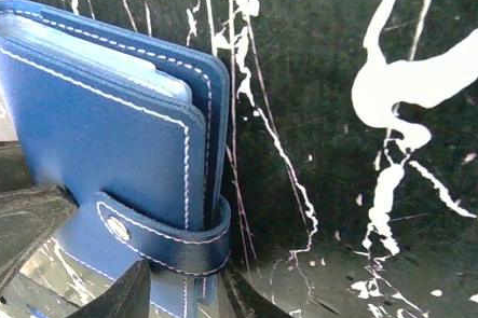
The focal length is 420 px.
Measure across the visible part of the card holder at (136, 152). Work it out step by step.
Actual size ≈ 9.2 cm
Edge pixels: (90, 19), (197, 301)
Apparent size = √((197 − 90)² + (301 − 19)²) = 302 px
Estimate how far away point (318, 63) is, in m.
0.082
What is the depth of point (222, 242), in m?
0.119
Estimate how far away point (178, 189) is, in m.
0.107
